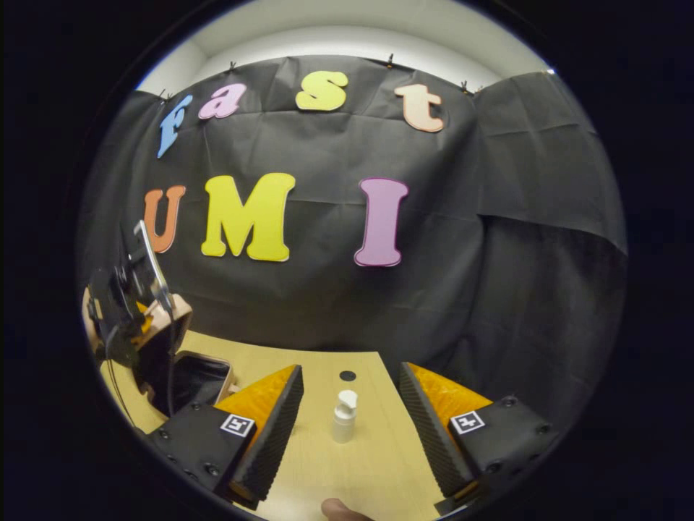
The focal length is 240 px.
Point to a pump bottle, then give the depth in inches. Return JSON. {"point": [343, 416], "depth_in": 14.2}
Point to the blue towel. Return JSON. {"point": null}
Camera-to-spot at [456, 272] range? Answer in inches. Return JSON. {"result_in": 34.3}
